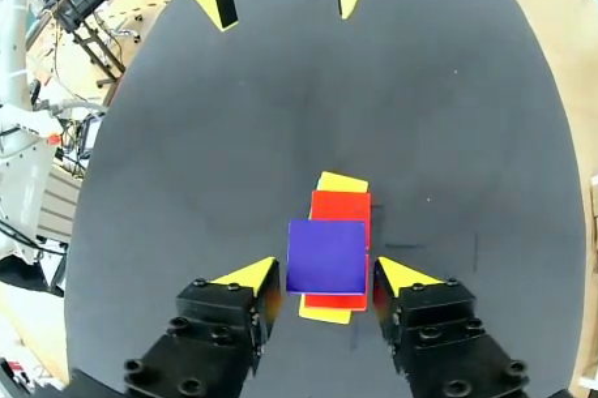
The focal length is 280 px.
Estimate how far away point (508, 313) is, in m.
0.21
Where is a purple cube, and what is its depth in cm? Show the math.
Position in the image: (325, 249)
Edge pixels: (288, 256), (365, 258)
Size in pixels = √((365 - 288)² + (258 - 256)²) = 77 px
Real size ≈ 3.0 cm
Depth = focal length · real size / size in pixels = 280 · 3.0 / 77 = 10.9 cm
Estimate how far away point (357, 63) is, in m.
0.32
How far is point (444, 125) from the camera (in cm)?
29.1
